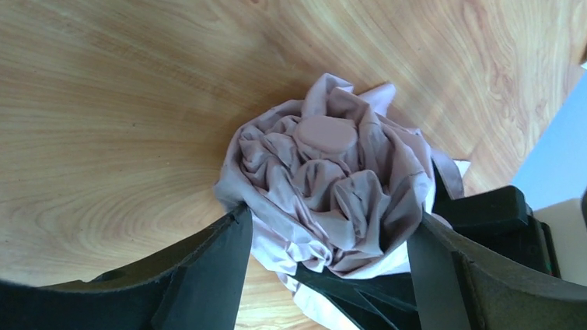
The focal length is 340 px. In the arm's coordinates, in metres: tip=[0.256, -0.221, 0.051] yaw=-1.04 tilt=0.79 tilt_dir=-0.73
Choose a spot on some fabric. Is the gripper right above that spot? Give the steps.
Fabric: at (328, 170)
Going straight down, the gripper lands at: (327, 207)
Offset right in the image: about -0.005 m
Offset up in the image: about 0.026 m
Image right, in the arm's axes = (cos(yaw), sin(yaw)) = (cos(-1.04), sin(-1.04)) = (0.506, -0.862)
Image up, in the arm's axes = (-sin(yaw), cos(yaw)) = (0.862, 0.506)
Move = offset right * image right + offset up * image up = -0.005 * (0.506, -0.862) + 0.026 * (0.862, 0.506) = (0.020, 0.017) m
Target = tip + move = (0.256, -0.221) + (0.020, 0.017) = (0.276, -0.204) m
Distance to move = sqrt(0.020^2 + 0.017^2) = 0.026 m
Lined up (within 0.02 m)? 0.026 >= 0.02, so no
